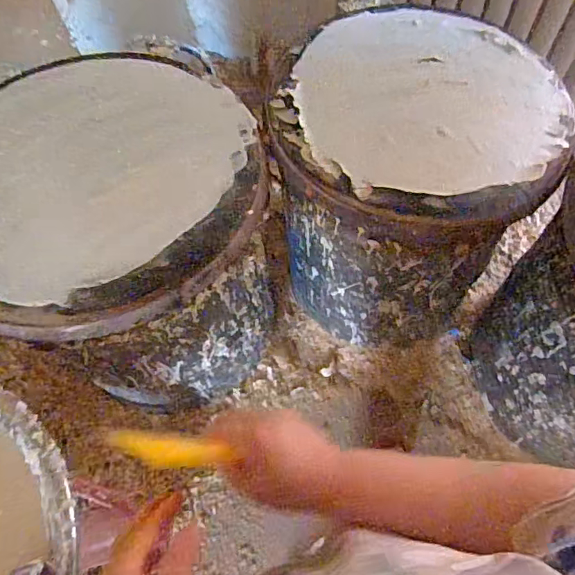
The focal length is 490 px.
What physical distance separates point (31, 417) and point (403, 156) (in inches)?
29.60

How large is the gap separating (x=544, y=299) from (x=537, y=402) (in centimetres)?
26.6

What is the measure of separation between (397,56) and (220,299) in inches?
23.75

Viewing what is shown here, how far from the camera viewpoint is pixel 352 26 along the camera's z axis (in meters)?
1.00

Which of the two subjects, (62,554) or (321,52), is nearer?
(62,554)

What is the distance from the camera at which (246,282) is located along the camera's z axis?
40.88 inches

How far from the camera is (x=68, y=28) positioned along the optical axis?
4.384 feet

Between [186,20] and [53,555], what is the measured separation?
5.973 feet

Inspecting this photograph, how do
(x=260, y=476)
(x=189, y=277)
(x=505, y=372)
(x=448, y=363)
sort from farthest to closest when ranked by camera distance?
1. (x=448, y=363)
2. (x=505, y=372)
3. (x=189, y=277)
4. (x=260, y=476)

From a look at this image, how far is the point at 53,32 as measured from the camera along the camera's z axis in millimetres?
1296

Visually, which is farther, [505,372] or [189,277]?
[505,372]

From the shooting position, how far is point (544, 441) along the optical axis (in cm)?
114.1

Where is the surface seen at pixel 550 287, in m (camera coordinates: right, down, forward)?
(0.497, -0.001, 0.881)

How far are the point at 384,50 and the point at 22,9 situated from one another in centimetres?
88.6

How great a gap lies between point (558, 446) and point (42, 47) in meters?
1.60

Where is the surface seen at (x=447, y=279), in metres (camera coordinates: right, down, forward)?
(0.352, -0.018, 1.040)

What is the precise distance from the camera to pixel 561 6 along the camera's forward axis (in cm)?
122.3

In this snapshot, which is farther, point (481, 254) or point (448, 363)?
point (448, 363)

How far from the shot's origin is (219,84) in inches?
36.89

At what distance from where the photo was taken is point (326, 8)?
4.805ft

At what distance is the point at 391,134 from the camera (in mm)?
938

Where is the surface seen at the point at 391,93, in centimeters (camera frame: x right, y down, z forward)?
(21.1, -39.0, 94.6)

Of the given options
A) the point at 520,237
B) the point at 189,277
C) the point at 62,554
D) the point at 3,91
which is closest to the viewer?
the point at 62,554
